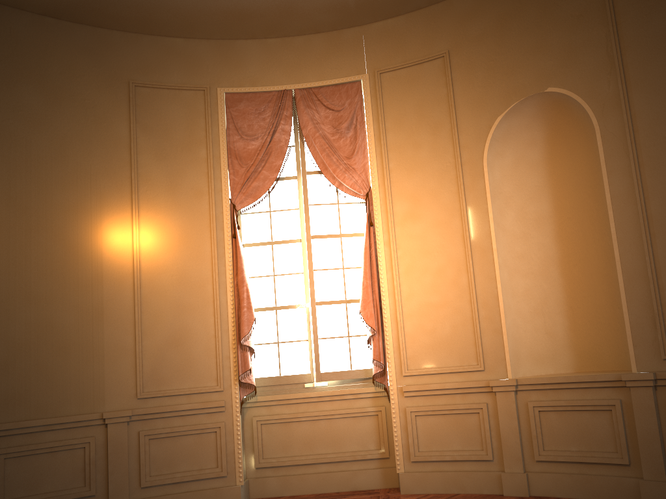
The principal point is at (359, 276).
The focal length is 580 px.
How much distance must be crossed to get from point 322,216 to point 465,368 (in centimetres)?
191

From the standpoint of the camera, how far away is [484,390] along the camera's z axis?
4670mm

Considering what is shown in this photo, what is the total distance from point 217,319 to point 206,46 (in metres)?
2.60

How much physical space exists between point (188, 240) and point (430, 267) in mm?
2159

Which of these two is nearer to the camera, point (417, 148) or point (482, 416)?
point (482, 416)

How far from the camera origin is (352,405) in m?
5.22

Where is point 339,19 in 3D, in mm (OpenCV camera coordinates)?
(-189, -2379, 5335)

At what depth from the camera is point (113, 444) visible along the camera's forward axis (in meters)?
4.60

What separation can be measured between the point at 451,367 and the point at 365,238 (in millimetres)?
1347

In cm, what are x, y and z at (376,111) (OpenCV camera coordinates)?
(16, -152, 532)

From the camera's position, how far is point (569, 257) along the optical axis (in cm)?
485

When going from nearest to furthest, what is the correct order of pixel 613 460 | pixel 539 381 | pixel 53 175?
1. pixel 613 460
2. pixel 539 381
3. pixel 53 175

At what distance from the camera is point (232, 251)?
5.20 metres

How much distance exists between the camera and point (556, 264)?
4.89 meters

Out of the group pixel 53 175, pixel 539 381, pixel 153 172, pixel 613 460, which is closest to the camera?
pixel 613 460

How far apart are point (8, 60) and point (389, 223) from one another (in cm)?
342

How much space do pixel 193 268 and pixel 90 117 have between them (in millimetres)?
1567

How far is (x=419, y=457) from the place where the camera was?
15.8 ft

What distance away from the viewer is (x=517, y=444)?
14.7 ft

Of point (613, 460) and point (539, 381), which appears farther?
point (539, 381)

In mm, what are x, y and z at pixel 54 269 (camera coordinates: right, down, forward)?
(-2456, -55, 4649)

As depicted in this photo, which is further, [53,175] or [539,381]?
[53,175]

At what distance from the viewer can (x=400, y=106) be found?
17.2ft
